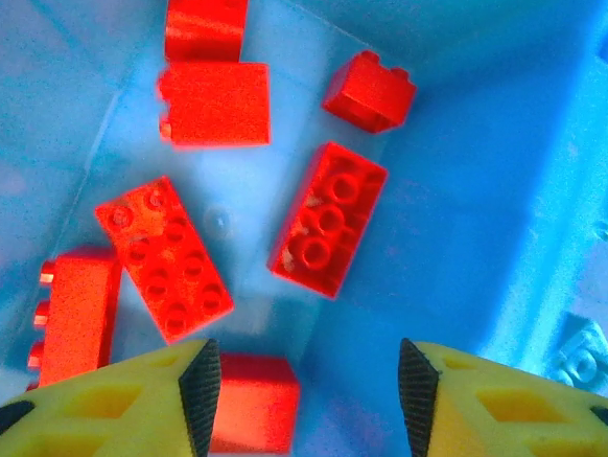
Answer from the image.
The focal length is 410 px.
If someone said the camera shows the light blue brick @ x=586, y=353 on the gripper's left, would you disagree or agree? Answer: disagree
Excluding the object nearer the left edge of the view, which one remains, the light blue brick @ x=586, y=353 or the blurred red brick @ x=254, y=401? Answer: the light blue brick
